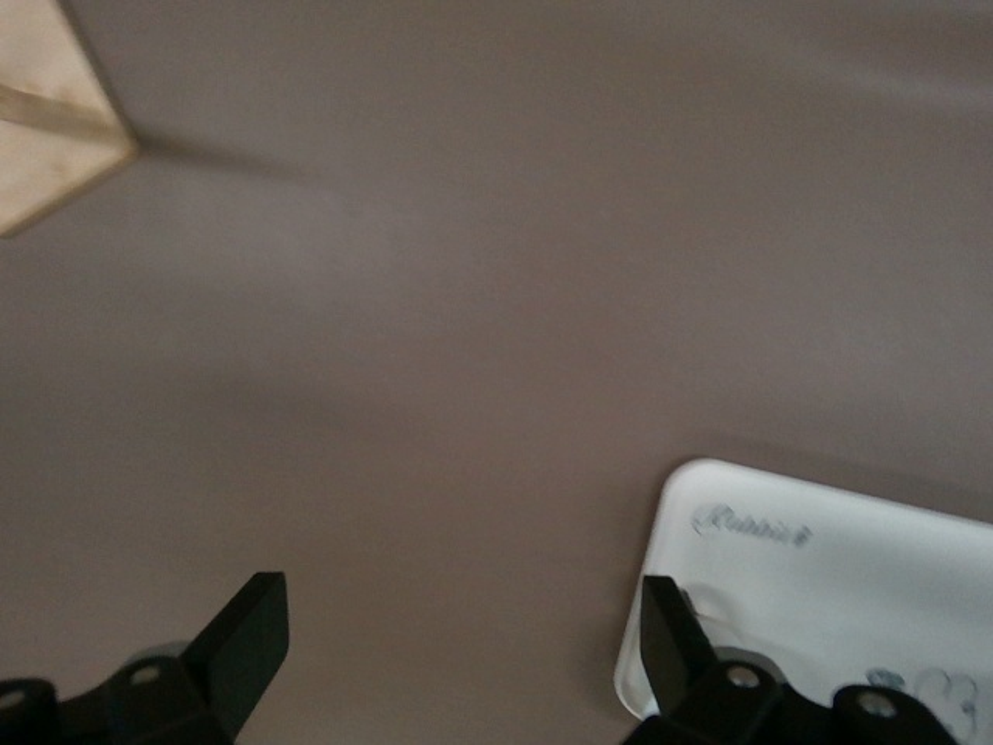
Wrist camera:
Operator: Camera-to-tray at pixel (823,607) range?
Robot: 46.5 cm
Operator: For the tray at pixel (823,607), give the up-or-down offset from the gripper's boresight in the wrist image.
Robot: Down by 14.2 cm
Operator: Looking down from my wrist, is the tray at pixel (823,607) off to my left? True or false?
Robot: False
